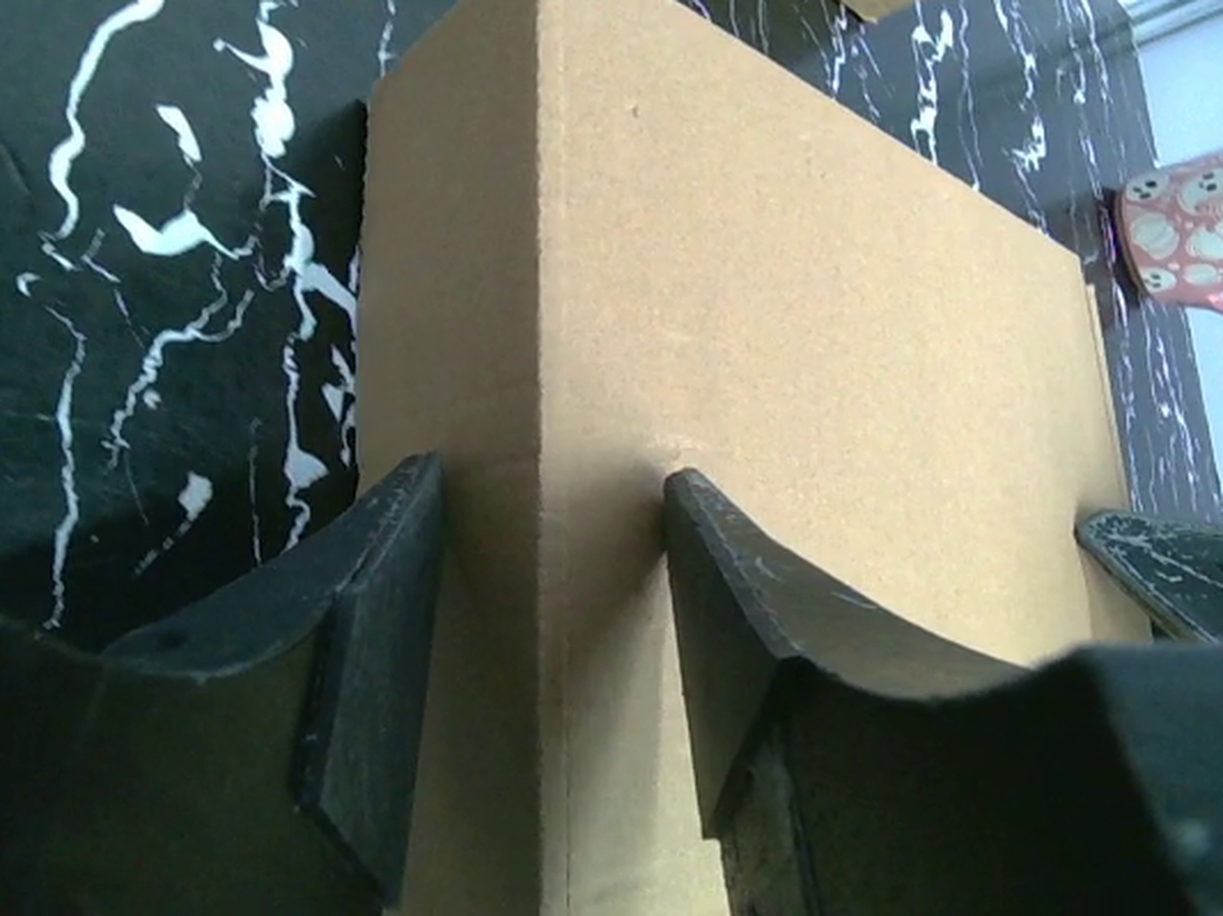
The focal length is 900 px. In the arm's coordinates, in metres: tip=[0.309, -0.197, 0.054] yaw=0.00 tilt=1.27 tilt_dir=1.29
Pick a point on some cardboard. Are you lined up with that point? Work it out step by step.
Cardboard: at (650, 262)
Going straight down, the gripper lands at: (558, 489)
Gap right in the picture ≈ 0.008 m
Gap up in the picture ≈ 0.039 m
Picture right, in the arm's axes = (cos(yaw), sin(yaw)) = (cos(0.00), sin(0.00)) = (1.000, 0.000)
Picture up, in the arm's axes = (-sin(yaw), cos(yaw)) = (0.000, 1.000)
Move = gap right × picture right + gap up × picture up = 0.008 × (1.000, 0.000) + 0.039 × (0.000, 1.000) = (0.008, 0.039) m
Goal = tip + move = (0.309, -0.197) + (0.008, 0.039) = (0.317, -0.158) m
Distance to move = √(0.008² + 0.039²) = 0.040 m
Lined up (within 0.02 m)? 0.040 ≥ 0.02, so no
